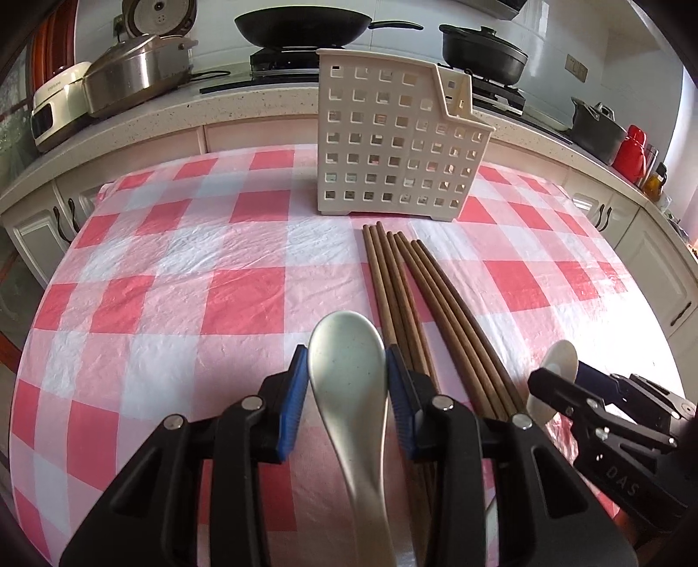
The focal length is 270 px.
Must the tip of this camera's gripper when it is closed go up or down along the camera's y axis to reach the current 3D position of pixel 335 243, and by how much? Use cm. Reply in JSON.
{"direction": "up", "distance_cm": 7.1}

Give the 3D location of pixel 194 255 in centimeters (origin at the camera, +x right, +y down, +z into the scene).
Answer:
(-12.9, -2.7, 19.9)

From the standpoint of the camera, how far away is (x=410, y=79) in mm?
147

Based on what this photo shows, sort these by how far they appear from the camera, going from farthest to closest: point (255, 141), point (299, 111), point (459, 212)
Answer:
point (255, 141)
point (299, 111)
point (459, 212)

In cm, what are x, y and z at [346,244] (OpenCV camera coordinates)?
(-0.1, -3.5, 22.0)

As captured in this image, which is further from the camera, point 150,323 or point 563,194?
point 563,194

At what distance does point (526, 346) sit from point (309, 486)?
17.3 cm

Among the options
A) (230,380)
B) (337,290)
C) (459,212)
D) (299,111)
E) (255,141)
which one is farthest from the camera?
(255,141)

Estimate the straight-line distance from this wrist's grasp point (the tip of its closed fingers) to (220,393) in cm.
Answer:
7.6

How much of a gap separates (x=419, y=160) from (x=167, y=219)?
25.3cm

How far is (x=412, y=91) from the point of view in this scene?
15.5 cm

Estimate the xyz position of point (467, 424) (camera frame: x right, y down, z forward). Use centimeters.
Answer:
(3.4, 4.0, 6.5)

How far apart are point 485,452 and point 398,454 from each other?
69 millimetres

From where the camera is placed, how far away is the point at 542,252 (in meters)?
0.247

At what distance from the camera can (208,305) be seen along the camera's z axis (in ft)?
0.554

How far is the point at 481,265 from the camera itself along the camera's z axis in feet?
0.719

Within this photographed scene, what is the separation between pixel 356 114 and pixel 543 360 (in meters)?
0.220

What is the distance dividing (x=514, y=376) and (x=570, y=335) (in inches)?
3.47

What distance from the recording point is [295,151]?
0.341 meters

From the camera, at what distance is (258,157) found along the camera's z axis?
0.328 meters

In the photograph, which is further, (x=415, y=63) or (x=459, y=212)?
(x=459, y=212)

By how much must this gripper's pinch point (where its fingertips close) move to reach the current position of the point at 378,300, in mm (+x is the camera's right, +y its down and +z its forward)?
(21, -26, 50)

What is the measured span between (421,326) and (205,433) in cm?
13.8

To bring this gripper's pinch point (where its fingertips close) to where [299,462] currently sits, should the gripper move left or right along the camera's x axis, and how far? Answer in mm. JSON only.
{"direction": "left", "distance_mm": 24}

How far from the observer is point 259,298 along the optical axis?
17.8cm

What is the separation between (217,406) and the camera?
127mm
